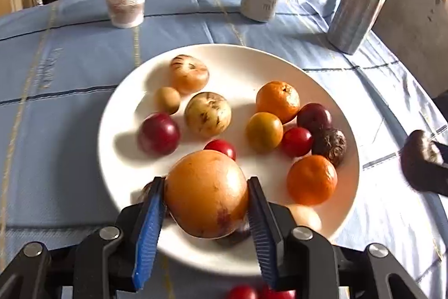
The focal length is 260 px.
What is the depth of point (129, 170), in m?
0.217
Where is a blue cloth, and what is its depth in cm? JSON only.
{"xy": [1, 173], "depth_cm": 20.7}
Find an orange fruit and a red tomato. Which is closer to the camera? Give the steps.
Orange fruit: pixel (312, 177), depth ≈ 20.0 cm
Red tomato: pixel (296, 142), depth ≈ 23.8 cm
Compare the depths: 20.0 < 23.8
Answer: orange fruit
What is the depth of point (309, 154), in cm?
24.1
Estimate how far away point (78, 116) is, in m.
0.265
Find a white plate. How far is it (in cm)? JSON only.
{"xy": [240, 70], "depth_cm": 31.3}
